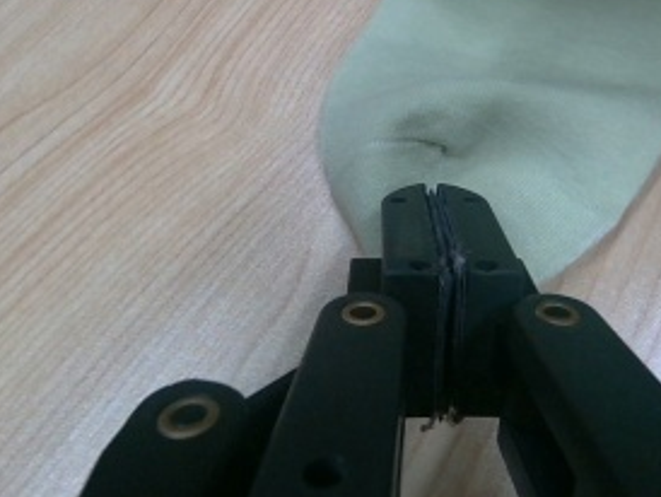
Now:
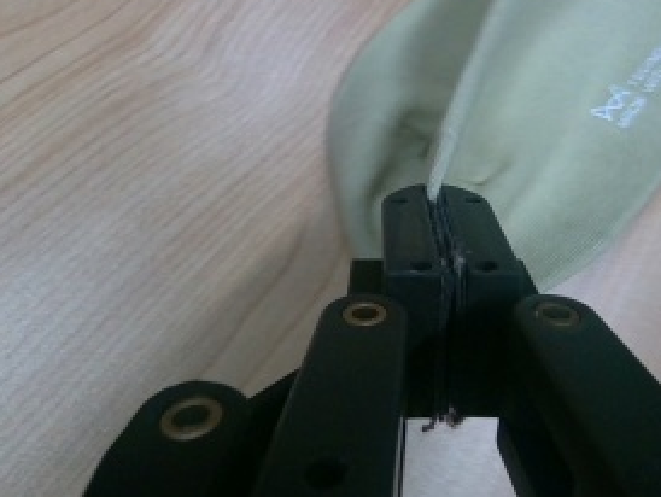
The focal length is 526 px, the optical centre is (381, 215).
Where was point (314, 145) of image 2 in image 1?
[316, 165]
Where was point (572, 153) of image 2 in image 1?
[615, 127]
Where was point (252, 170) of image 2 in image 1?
[252, 199]
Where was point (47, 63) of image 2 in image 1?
[63, 129]
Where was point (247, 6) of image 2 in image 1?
[245, 44]
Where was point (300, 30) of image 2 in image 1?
[297, 56]
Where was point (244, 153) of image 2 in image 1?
[244, 183]
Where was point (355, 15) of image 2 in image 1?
[353, 31]
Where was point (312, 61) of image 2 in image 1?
[310, 83]
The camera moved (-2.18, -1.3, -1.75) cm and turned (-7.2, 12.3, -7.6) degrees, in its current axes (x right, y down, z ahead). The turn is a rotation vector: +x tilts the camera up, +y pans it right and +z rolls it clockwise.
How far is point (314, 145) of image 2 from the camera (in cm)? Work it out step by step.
In image 1: (316, 165)
Lens distortion: small
Without the rotation = (316, 165) rotated by (7.2, -12.3, 7.6) degrees = (206, 76)
Parallax in x = 206 - 314 = -108 px
Pixels from centre = 206 - 381 = -175 px
Depth = (focal length · move right - pixels from centre · move ahead) / parallax = (526 · (-2.18) - (-175) · (-1.75)) / (-108) = (-1146.68 - 306.25) / (-108) = -1452.93 / (-108) = 13.5 cm
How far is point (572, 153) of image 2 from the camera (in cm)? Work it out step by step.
In image 1: (615, 127)
Lens distortion: small
Without the rotation = (615, 127) rotated by (7.2, -12.3, 7.6) degrees = (507, 89)
Parallax in x = 507 - 572 = -65 px
Pixels from centre = 507 - 381 = 126 px
Depth = (focal length · move right - pixels from centre · move ahead) / parallax = (526 · (-2.18) - 126 · (-1.75)) / (-65) = (-1146.68 - (-220.5)) / (-65) = -926.18 / (-65) = 14.2 cm
